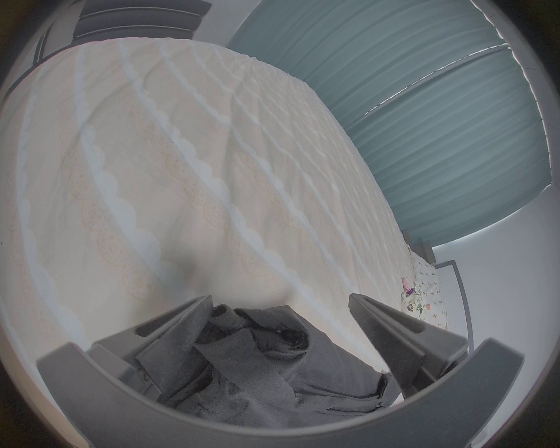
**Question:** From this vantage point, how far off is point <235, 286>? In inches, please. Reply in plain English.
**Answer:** Relative to the camera, point <235, 286> sits at a depth of 4.6 inches.

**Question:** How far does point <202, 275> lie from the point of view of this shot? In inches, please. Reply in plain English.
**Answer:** In camera coordinates, point <202, 275> has a depth of 4.1 inches.

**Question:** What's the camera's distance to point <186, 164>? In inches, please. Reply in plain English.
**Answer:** The camera is separated from point <186, 164> by 4.7 inches.

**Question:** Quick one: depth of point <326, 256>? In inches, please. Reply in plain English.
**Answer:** From the lens, point <326, 256> is about 8.5 inches away.

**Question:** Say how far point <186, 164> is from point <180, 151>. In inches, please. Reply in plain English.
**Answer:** Between point <186, 164> and point <180, 151>, the distance is 0.6 inches.

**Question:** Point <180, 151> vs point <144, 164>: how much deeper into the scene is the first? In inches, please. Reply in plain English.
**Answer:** The camera's distance to point <180, 151> is greater than its distance to point <144, 164> by 1.0 inches.

